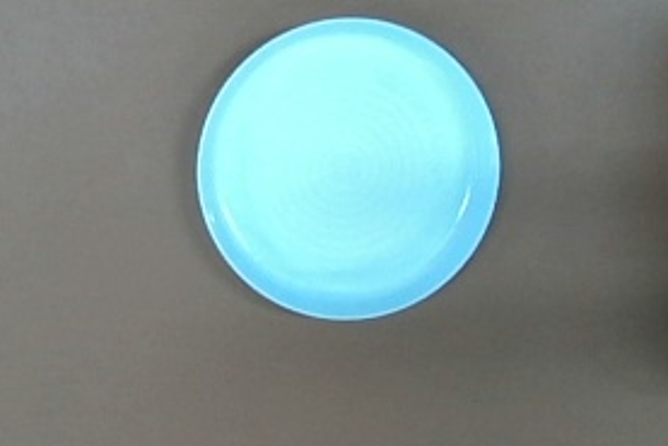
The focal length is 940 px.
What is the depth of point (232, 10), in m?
0.579
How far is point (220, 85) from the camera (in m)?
0.585
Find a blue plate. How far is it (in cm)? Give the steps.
Position in the image: (350, 138)
Edge pixels: (348, 18), (348, 319)
Size in the image = 319 - 18 = 301 px
Real size ≈ 18.6 cm
Distance = focal length × real size / size in the image = 940 × 18.6 / 301 = 58.1 cm
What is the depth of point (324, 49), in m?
0.573
